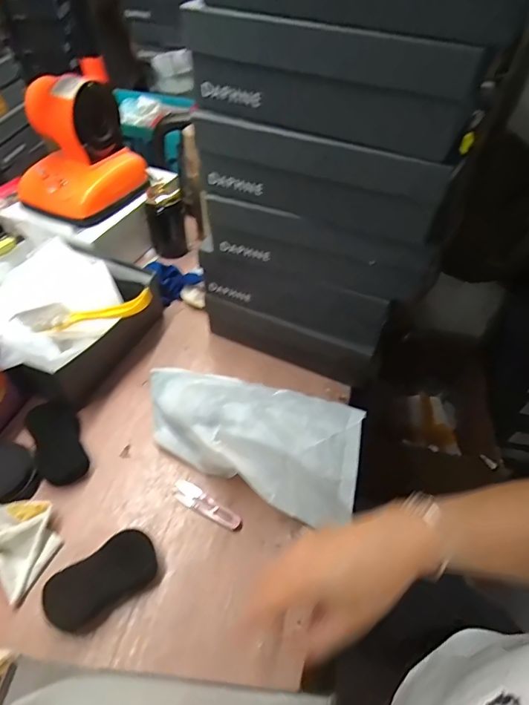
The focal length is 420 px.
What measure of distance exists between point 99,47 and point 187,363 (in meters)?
1.130

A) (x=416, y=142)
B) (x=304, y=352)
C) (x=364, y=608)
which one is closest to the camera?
(x=364, y=608)

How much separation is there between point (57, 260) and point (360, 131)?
1.916ft

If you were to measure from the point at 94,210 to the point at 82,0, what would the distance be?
0.858m

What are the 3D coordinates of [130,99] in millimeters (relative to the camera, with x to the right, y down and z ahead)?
(-363, -687, 1147)

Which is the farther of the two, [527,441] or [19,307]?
[527,441]

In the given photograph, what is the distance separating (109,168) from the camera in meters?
0.804

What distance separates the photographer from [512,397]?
0.948m

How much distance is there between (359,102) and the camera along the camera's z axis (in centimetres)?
40.9

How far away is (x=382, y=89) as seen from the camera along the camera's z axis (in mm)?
388

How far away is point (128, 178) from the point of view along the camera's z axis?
2.724 feet

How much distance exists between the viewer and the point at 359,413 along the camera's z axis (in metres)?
0.514

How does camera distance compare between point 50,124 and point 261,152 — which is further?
point 50,124

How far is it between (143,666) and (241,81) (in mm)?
624

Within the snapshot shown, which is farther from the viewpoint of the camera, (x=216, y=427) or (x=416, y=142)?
(x=216, y=427)

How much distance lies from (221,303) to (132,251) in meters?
0.309

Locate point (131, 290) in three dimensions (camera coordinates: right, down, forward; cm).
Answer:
(-23.2, -10.9, 74.2)

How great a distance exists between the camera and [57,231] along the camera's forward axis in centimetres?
76.5

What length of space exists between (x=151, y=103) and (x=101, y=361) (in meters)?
0.823

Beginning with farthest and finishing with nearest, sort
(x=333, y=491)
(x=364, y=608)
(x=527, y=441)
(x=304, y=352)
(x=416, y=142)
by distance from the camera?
(x=527, y=441) > (x=304, y=352) > (x=333, y=491) > (x=416, y=142) > (x=364, y=608)

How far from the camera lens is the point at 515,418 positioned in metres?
0.957

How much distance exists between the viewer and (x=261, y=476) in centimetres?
51.5

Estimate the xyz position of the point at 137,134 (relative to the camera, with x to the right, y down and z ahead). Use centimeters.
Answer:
(-30.9, -53.2, 103.4)
